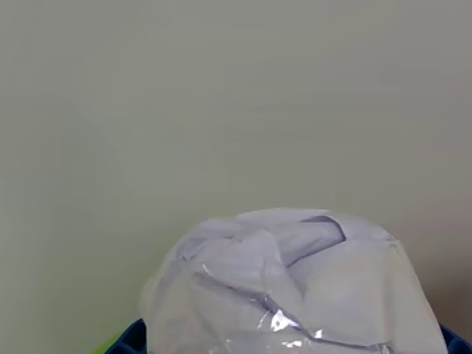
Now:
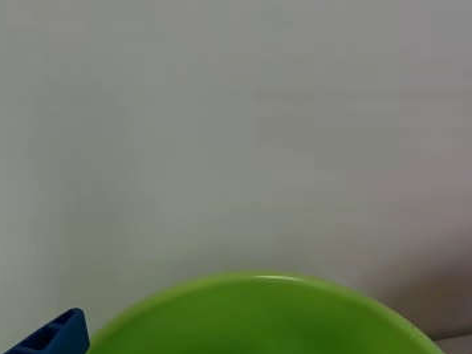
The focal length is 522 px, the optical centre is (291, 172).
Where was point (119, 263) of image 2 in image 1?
[111, 292]
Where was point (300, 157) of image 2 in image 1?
[278, 189]
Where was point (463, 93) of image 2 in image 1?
[424, 129]
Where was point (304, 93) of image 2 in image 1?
[280, 131]
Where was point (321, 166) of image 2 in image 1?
[298, 197]
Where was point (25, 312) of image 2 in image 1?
[19, 342]
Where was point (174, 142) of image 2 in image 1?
[163, 177]
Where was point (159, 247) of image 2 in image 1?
[148, 276]
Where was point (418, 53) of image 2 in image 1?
[381, 94]
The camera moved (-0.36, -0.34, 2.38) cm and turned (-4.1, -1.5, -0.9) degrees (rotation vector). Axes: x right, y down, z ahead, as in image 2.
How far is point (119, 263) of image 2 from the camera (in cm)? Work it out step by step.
Match in image 1: (111, 292)
Lens distortion: small
With the camera's turn undone = (111, 292) rotated by (4.1, 1.5, 0.9) degrees = (127, 250)
Parallax in y = 250 - 263 = -13 px
Pixels from centre = 250 - 172 = 78 px
Depth = (focal length * move down - pixels from centre * move ahead) / parallax = (522 * (-0.34) - 78 * 2.38) / (-13) = (-177.48 - 185.64) / (-13) = -363.12 / (-13) = 27.9 cm
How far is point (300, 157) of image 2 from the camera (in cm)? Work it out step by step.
Match in image 1: (278, 189)
Lens distortion: small
With the camera's turn undone = (278, 189) rotated by (4.1, 1.5, 0.9) degrees = (292, 152)
Parallax in x = 292 - 300 = -8 px, too small to triangulate
Depth: about 25.3 cm
